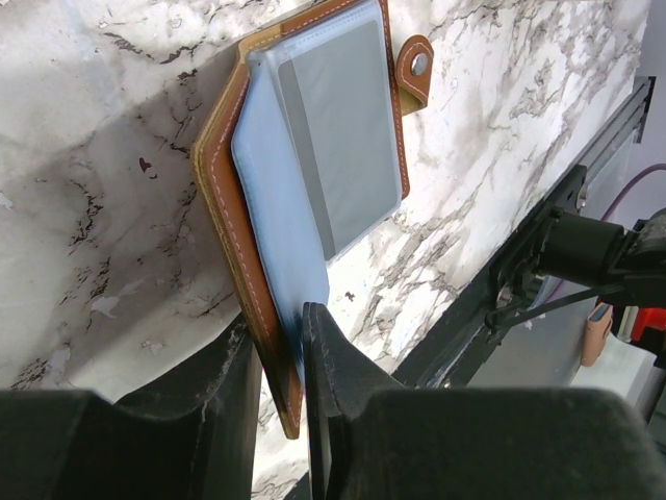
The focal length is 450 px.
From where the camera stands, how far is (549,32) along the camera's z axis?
335mm

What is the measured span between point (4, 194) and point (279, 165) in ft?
0.244

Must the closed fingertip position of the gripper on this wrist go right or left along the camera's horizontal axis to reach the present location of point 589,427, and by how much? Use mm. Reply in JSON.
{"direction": "right", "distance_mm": 34}

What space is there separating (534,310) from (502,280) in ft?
0.125

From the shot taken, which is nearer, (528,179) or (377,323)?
(377,323)

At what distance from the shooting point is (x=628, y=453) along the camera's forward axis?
3.2cm

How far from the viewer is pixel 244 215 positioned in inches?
4.38

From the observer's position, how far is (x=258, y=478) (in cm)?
23.4

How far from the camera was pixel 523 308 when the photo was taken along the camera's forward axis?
1.515 feet

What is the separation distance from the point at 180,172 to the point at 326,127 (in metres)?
0.058

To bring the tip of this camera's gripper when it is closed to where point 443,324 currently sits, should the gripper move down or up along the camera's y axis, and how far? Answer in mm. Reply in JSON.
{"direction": "down", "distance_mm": 37}

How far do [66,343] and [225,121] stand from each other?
0.086m

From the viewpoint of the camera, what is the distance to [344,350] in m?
0.100

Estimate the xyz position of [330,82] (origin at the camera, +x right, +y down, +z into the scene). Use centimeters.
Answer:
(-0.1, -6.1, 16.6)

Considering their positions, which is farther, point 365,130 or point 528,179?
point 528,179

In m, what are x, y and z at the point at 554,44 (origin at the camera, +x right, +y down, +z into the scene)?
(0.166, -0.155, 0.348)

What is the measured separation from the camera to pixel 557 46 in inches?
13.90

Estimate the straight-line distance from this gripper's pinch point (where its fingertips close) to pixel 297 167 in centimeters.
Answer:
5.4

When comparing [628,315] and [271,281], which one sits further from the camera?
[628,315]

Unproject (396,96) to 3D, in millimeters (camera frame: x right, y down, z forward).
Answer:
(29, -70, 207)

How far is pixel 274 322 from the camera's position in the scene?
122 mm

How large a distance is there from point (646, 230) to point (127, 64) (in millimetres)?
417

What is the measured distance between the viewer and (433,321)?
0.337 metres

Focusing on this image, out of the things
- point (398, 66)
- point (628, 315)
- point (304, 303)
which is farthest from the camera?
point (628, 315)

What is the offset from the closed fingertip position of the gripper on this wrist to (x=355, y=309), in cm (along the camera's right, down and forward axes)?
(2.8, 1.3, 10.5)

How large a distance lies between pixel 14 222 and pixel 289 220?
76mm

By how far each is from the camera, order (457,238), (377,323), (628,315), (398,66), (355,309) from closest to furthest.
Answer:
(398,66), (355,309), (377,323), (457,238), (628,315)
